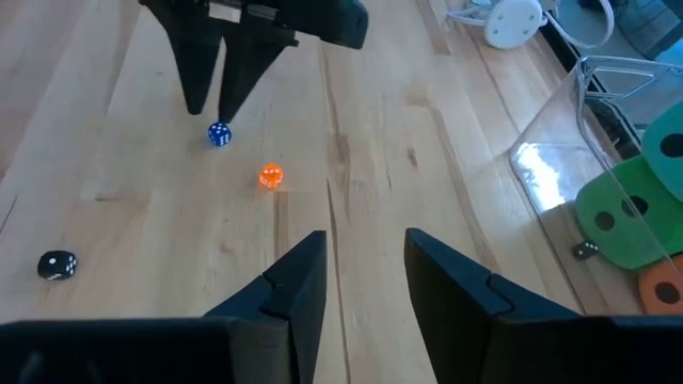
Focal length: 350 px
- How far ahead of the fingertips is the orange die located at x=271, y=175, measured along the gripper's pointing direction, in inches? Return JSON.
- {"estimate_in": 6.2}
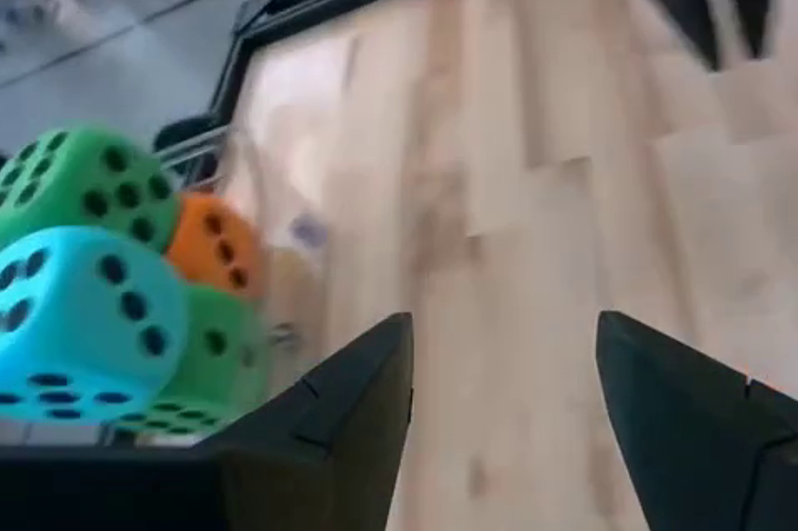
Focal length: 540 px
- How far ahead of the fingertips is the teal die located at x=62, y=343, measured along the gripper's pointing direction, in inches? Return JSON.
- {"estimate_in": 4.5}
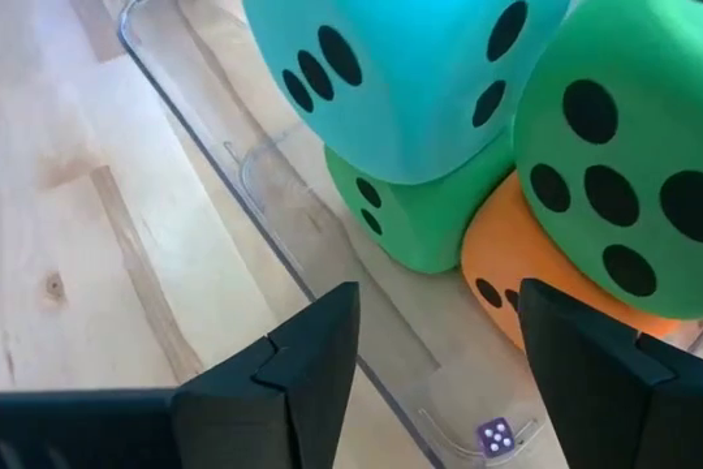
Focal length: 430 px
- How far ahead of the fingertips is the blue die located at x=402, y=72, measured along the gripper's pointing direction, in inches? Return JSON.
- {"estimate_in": 0.6}
